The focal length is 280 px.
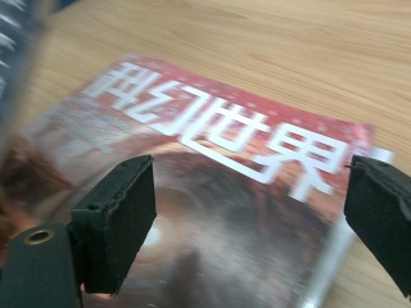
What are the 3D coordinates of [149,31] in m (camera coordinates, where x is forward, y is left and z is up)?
(0.285, 0.055, 0.124)

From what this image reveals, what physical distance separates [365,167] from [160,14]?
291mm

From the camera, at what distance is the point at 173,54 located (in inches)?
9.96

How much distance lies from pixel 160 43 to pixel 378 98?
195 millimetres

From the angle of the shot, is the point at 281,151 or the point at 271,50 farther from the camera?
the point at 271,50

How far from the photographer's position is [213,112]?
0.17 meters

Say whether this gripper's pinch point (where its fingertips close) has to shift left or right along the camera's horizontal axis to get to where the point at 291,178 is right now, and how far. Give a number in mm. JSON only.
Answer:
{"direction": "right", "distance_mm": 23}

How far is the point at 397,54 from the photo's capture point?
0.21 metres

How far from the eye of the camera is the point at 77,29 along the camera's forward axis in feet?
1.02

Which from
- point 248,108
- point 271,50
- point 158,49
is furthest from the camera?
point 158,49

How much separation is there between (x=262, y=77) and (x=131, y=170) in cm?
16.3

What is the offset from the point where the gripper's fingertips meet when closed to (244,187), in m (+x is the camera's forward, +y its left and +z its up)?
(0.019, -0.001, -0.010)

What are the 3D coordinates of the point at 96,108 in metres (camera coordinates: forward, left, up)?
(0.183, 0.068, 0.029)

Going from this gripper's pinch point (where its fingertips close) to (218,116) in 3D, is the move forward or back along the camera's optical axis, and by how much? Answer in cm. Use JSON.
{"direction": "forward", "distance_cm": 5.2}

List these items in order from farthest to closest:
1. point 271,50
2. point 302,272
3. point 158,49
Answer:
point 158,49, point 271,50, point 302,272

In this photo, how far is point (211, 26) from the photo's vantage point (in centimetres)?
27.4

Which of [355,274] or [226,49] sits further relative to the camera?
[226,49]

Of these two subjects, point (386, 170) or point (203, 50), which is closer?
point (386, 170)

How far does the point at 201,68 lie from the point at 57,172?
0.448ft

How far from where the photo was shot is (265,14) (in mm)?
274

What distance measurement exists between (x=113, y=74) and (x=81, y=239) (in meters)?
0.16

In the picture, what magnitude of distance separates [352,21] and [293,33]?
0.188ft

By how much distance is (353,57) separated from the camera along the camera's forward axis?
0.705 ft

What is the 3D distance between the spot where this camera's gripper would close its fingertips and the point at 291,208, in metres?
0.03

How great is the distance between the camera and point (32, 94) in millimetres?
248

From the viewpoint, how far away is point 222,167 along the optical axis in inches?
5.52

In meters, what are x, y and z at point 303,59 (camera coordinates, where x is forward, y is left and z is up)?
(0.222, -0.081, 0.077)
